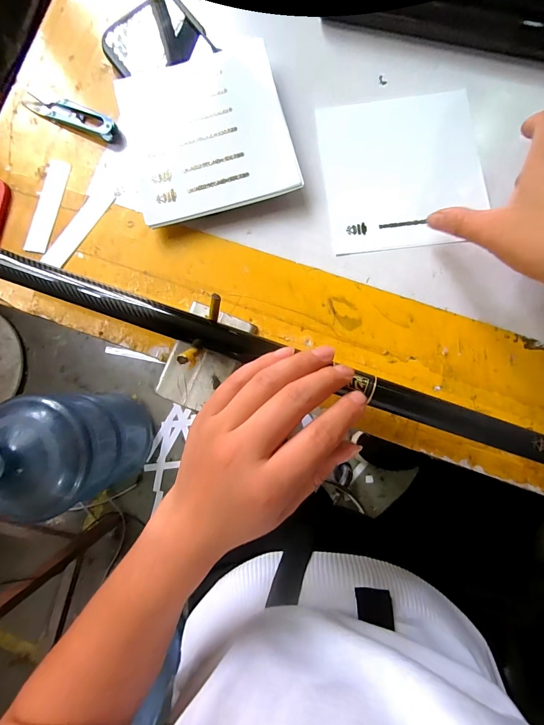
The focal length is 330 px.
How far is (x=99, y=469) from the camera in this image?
744 mm

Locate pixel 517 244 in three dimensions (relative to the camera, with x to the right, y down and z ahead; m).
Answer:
(0.145, -0.070, 0.192)

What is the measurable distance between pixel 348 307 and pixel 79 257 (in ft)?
0.766

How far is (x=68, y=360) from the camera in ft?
3.358

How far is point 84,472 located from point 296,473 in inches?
25.77

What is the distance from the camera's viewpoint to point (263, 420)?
173 millimetres

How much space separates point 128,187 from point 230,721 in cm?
39.4

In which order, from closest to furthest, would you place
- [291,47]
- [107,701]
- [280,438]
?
[280,438] < [107,701] < [291,47]

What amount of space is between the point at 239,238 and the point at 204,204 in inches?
1.48

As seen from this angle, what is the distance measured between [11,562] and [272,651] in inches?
49.19

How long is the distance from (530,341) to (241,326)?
0.744 ft

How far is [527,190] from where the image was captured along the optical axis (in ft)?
0.633

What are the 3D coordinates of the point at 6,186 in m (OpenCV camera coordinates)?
(-0.236, -0.156, 0.289)

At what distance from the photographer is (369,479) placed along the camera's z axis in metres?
0.936

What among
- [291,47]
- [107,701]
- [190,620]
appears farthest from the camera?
[190,620]

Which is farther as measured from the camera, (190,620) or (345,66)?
(190,620)

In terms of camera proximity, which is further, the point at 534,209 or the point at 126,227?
the point at 126,227

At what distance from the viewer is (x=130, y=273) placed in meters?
0.279

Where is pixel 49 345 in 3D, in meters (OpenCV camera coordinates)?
(-0.694, -0.052, 1.013)

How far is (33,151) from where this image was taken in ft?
0.962

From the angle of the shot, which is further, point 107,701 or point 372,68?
point 372,68

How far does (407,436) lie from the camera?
25.0 centimetres

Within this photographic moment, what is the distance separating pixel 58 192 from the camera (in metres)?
0.290
